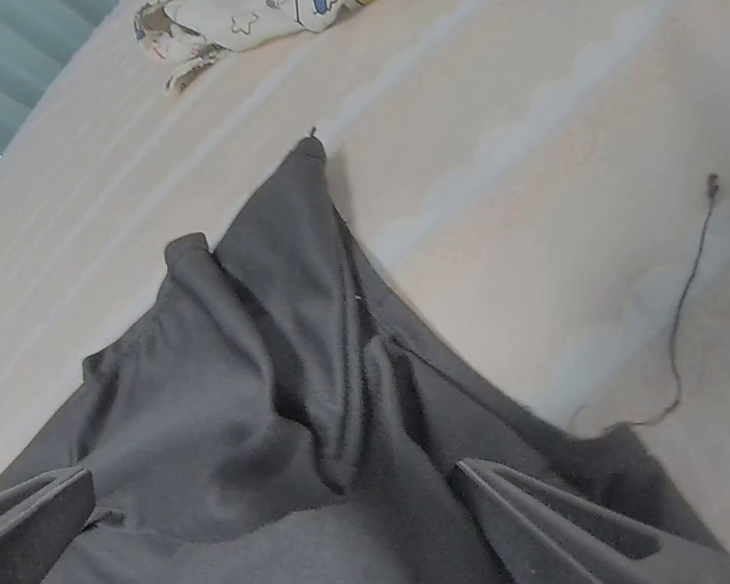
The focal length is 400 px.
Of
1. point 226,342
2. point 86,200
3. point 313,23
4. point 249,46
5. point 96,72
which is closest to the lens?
point 226,342

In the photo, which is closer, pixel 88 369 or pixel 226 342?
pixel 226 342

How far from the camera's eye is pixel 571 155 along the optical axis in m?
0.14

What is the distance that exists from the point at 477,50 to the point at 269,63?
14.4 centimetres

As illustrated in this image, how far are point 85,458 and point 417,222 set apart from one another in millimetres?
195

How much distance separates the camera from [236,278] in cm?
16.7

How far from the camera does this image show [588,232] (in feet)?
0.42

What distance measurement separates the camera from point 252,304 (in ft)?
0.52

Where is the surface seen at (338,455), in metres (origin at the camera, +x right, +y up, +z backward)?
(-0.007, -0.050, -0.118)

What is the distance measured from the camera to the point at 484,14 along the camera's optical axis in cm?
17.6

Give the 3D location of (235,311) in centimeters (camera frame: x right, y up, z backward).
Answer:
(-5.2, -0.8, -15.4)

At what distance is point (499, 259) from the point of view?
0.14 metres

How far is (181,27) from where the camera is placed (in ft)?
0.89

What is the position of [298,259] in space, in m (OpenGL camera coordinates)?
(-0.026, 0.013, -0.154)

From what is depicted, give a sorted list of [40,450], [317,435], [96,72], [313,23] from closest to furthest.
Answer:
[317,435], [40,450], [313,23], [96,72]

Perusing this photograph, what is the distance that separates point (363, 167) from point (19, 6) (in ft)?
4.97

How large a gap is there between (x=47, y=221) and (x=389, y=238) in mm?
425

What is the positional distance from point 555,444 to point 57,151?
66.1 centimetres

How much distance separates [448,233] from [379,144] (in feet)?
0.19

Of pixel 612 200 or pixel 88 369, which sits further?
pixel 88 369

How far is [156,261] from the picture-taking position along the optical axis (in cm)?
22.0

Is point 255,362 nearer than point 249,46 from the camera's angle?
Yes

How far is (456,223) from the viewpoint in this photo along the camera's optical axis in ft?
0.49
